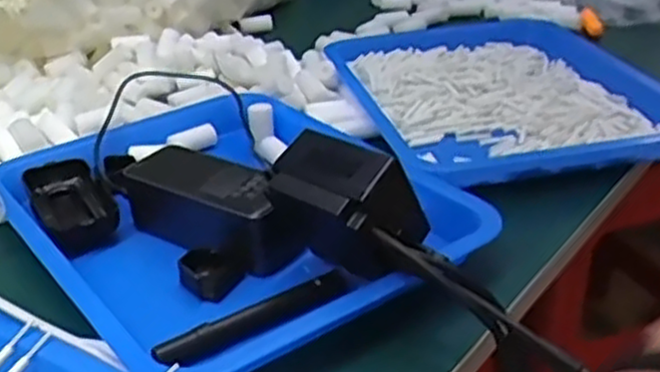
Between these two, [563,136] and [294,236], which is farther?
[563,136]

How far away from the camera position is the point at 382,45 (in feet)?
2.818

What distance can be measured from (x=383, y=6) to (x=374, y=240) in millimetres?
643

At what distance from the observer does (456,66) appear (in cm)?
78.8

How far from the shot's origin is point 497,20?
95.3 cm

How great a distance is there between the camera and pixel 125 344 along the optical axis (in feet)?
1.333

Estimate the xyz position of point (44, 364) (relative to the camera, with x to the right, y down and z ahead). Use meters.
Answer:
(-0.150, 0.094, 0.399)

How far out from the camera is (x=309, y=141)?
0.475m

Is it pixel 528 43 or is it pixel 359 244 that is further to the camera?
pixel 528 43

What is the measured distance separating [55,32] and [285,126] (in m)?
0.303

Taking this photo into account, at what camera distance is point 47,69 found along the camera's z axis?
0.799 m

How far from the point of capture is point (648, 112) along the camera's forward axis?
70.5 centimetres

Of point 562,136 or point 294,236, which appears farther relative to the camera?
point 562,136

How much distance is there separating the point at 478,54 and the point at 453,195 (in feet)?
1.070

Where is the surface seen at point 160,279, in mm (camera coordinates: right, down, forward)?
(-117, 65, 527)

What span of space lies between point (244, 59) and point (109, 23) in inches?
5.76

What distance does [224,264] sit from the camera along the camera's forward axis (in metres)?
0.518

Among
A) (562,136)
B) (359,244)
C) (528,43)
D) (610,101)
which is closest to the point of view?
(359,244)

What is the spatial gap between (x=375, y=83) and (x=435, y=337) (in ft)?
1.200

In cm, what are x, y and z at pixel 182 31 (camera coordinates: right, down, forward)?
(-16.6, -17.5, 87.2)

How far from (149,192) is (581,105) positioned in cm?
41.1

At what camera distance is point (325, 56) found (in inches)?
31.77

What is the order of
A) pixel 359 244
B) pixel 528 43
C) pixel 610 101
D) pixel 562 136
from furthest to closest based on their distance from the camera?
pixel 528 43, pixel 610 101, pixel 562 136, pixel 359 244
